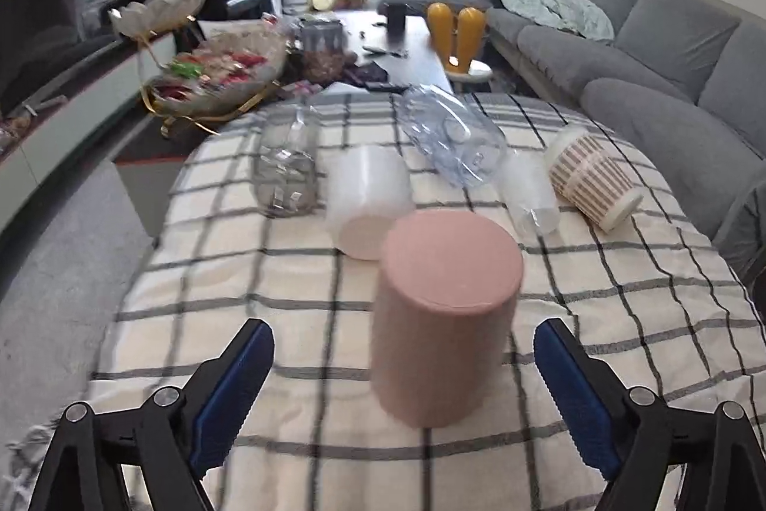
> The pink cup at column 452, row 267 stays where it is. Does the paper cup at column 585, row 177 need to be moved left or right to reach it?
left
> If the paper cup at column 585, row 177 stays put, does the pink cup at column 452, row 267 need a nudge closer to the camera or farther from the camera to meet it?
farther
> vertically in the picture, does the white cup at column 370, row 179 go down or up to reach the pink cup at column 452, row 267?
down
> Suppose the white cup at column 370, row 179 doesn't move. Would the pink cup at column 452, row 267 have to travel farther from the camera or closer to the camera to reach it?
farther
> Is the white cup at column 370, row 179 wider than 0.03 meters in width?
yes
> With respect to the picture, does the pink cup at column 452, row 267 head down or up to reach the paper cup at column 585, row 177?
up
